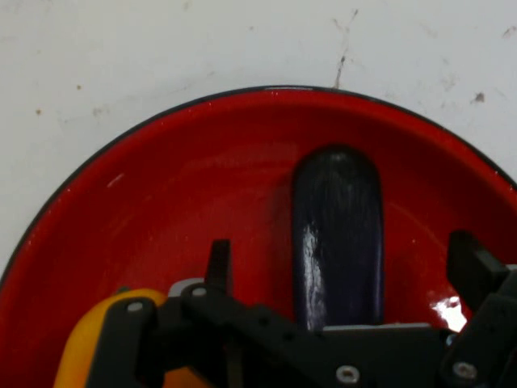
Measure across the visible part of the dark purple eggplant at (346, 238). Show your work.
Physical span ≈ 3.5 cm
Opposite edges: (292, 238), (383, 238)
Span in pixels = 383 - 292 = 91 px
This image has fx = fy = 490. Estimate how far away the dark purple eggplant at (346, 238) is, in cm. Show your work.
Distance = focal length × physical span / span in pixels = 490 × 3.5 / 91 = 18.8 cm
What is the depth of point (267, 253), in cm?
22.4
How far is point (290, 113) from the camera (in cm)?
22.0
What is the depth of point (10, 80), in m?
0.265
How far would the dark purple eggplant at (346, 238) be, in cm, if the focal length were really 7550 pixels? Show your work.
Distance = focal length × physical span / span in pixels = 7550 × 3.5 / 91 = 290.4 cm
